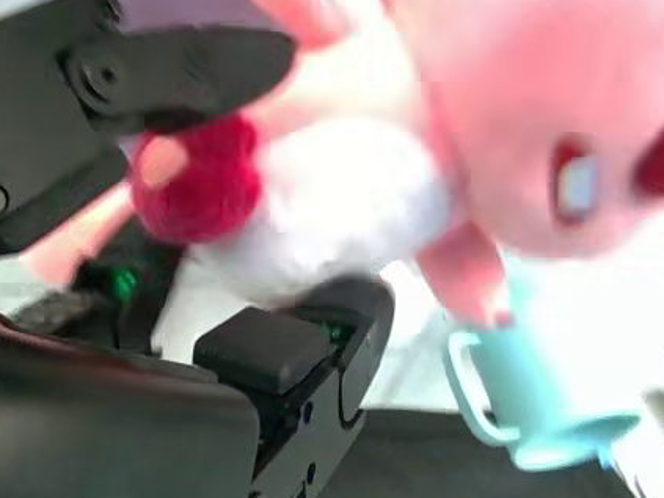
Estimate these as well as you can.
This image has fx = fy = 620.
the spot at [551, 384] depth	14.1 in
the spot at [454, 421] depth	35.9 in
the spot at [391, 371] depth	19.0 in
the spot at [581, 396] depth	13.9 in
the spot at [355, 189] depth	5.9 in
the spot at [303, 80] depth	5.5 in
